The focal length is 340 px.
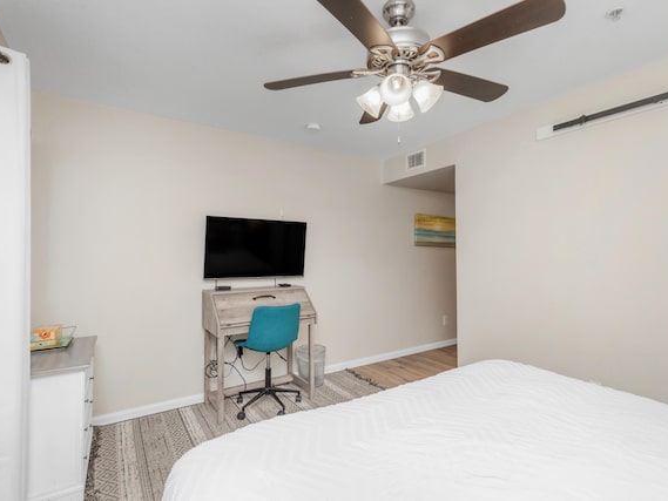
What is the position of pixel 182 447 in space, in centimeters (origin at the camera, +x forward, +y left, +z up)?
(240, 104, -136)

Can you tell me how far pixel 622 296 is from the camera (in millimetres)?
2192

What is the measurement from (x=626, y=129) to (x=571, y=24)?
914 millimetres

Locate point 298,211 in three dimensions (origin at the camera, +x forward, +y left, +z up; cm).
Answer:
(362, 36, 40)

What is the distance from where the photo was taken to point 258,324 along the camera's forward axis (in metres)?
2.75

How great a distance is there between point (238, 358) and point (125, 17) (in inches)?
105

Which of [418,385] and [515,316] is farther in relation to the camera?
[515,316]

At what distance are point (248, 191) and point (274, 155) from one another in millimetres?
469

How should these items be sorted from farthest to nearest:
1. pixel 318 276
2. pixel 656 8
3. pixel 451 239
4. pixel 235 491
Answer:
pixel 451 239 → pixel 318 276 → pixel 656 8 → pixel 235 491

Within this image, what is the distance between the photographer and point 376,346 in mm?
4164

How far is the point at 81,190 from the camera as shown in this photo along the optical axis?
2.65 m

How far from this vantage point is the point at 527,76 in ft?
7.32

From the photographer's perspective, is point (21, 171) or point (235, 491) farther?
point (21, 171)

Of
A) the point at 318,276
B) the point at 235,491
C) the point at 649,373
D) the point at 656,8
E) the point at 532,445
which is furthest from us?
the point at 318,276

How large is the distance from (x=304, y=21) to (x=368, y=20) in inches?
26.8

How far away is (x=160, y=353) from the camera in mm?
2941

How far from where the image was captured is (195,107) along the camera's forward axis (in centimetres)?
273

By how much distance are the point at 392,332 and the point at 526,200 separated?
2284 mm

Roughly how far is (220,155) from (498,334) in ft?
9.65

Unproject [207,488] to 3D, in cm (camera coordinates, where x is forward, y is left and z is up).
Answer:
(93, 34, -64)

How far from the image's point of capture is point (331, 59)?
2013mm

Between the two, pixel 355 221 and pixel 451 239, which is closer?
pixel 355 221

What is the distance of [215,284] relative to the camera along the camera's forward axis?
125 inches
